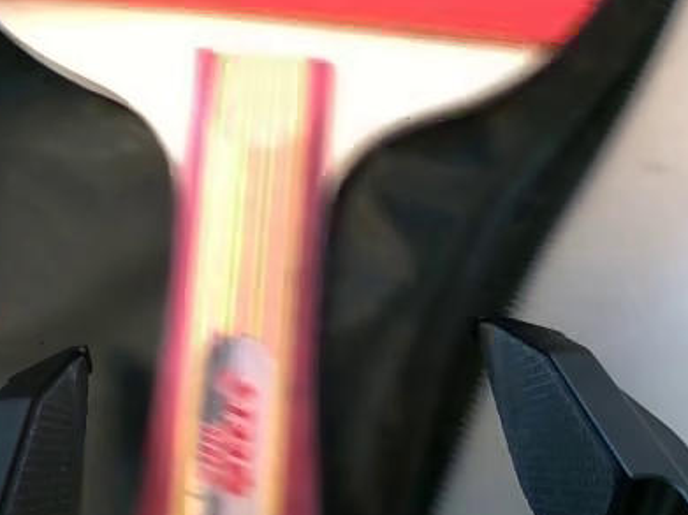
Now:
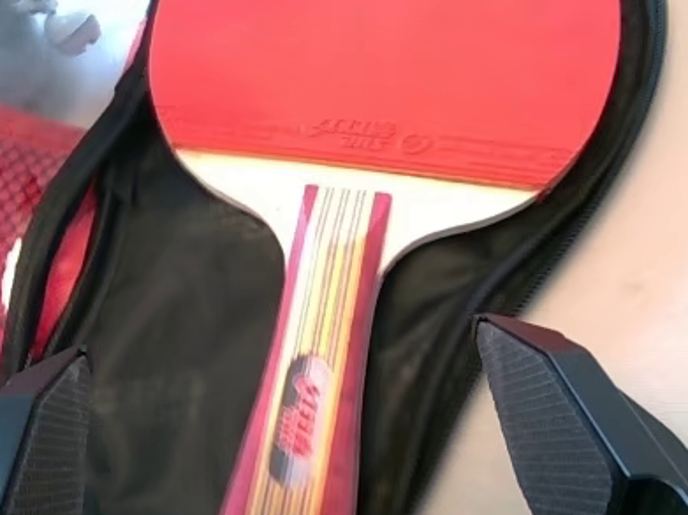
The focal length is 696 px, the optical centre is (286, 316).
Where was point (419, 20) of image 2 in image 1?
out of view
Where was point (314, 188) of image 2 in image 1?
[210, 56]
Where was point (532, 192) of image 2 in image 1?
[540, 50]
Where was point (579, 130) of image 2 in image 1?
out of view
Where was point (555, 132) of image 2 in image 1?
out of view
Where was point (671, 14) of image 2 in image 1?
out of view
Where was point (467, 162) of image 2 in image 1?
[441, 4]
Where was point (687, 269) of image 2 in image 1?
out of view
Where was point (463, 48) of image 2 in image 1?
out of view
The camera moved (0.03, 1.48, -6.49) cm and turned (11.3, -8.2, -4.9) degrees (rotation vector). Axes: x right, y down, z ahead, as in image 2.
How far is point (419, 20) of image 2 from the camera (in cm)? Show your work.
Same point in image 1: out of view, so can't triangulate
Depth by eye ≈ 21.7 cm
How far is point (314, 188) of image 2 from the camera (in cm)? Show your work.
Same point in image 1: (210, 56)
Lens distortion: small
Corrected for the turn = (210, 56) rotated by (-11.3, 8.2, 4.9) degrees = (327, 203)
Disparity in y = 203 - 188 = 15 px
Pixels from centre = 203 - 316 = -113 px
Depth = (focal length · move down - pixels from centre · move ahead) / disparity = (696 · 1.48 - (-113) · (-6.49)) / 15 = (1030.08 - 733.37) / 15 = 296.71 / 15 = 19.8 cm
